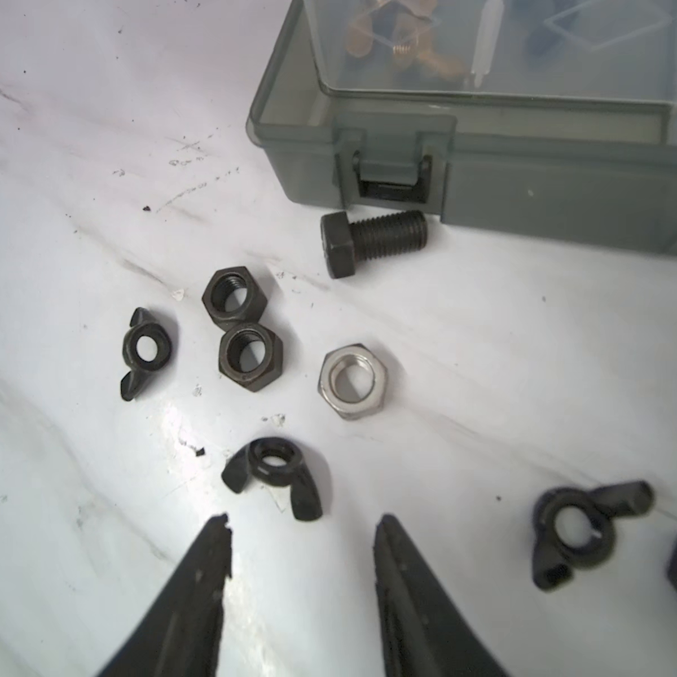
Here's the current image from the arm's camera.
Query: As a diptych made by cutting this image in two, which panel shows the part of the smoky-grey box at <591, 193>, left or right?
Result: right
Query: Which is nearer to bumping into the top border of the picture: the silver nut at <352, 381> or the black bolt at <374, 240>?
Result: the black bolt
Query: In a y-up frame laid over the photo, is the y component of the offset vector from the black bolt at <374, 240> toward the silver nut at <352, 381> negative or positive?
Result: negative
